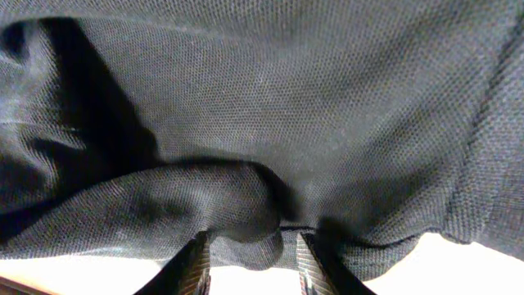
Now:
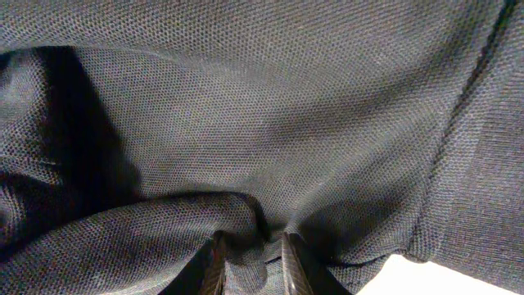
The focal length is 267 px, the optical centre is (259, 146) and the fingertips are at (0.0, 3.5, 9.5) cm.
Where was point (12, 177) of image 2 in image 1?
[42, 143]
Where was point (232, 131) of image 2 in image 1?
[233, 91]
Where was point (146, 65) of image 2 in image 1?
[142, 29]
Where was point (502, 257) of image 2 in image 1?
out of view
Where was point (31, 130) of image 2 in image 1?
[49, 99]
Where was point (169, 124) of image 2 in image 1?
[172, 88]
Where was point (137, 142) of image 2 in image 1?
[147, 108]
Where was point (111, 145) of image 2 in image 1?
[125, 111]
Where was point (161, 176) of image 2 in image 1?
[173, 140]
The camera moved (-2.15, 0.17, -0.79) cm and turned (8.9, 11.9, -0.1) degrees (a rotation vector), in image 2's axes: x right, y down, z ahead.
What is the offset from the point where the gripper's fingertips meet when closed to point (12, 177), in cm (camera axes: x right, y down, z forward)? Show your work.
Same point in image 1: (42, 143)
Lens distortion: small
Corrected for the turn = (42, 143) rotated by (-8.9, -11.9, 0.1) degrees = (-74, 189)
Parallax in x = -74 − 12 = -86 px
Pixels from centre = -74 − 259 = -333 px
Depth = (focal length × move right − pixels from centre × move ahead) / parallax = (267 × (-2.15) − (-333) × (-0.79)) / (-86) = (-574.05 − 263.07) / (-86) = -837.12 / (-86) = 9.7 cm
Right of the camera = (x − centre x) × depth / focal length = (12 − 259) × 9.7 / 267 = -9.0 cm
Down from the camera = (y − centre y) × depth / focal length = (177 − 146) × 9.7 / 267 = 1.1 cm
From the fingertips = (right, down, depth) − fingertips = (-9.0, 1.1, 9.7) − (0.0, 3.5, 9.5) = (-9.0, -2.4, 0.2) cm
Between the fingers? no
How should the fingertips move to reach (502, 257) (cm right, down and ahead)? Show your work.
Same point in image 1: out of view, so can't triangulate
Depth ≈ 9.0 cm
Right of the camera ≈ 8.3 cm
Down from the camera ≈ 3.8 cm
From the fingertips = (right, down, depth) − fingertips = (8.3, 3.8, 9.0) − (0.0, 3.5, 9.5) = (8.3, 0.3, -0.5) cm
Between the fingers? no
